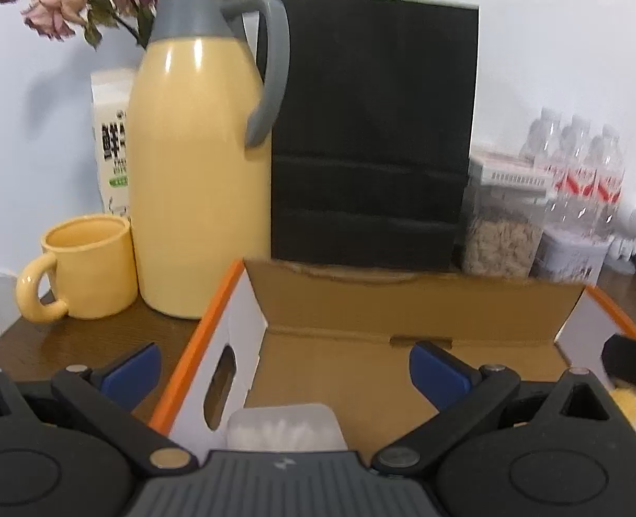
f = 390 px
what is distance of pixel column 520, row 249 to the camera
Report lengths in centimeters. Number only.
45.3
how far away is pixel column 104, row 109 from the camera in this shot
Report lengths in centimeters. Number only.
35.3
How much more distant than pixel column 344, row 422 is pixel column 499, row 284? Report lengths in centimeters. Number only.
5.7
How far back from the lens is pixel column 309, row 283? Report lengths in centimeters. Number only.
32.2
